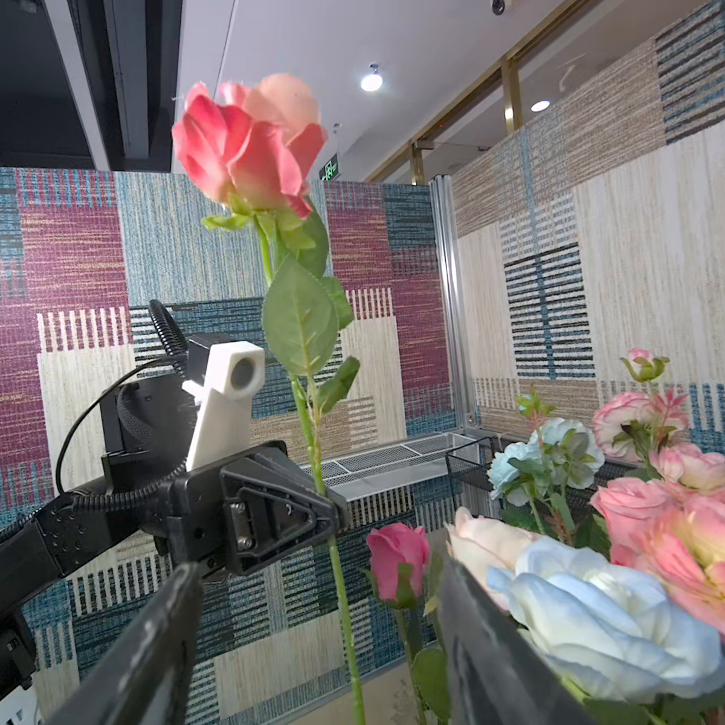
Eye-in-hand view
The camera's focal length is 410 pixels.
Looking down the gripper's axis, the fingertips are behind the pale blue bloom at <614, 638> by 3.8 centimeters.
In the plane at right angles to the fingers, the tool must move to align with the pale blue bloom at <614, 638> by 12.3 centimeters to the right and 8.5 centimeters down.
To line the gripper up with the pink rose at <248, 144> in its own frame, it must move 8.5 centimeters up.
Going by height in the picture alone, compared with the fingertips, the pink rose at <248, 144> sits higher.
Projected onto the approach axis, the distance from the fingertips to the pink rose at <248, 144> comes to 14.4 centimeters.
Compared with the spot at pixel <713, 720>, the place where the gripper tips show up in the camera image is higher.
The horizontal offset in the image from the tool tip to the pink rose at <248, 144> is 3.0 centimeters to the left.
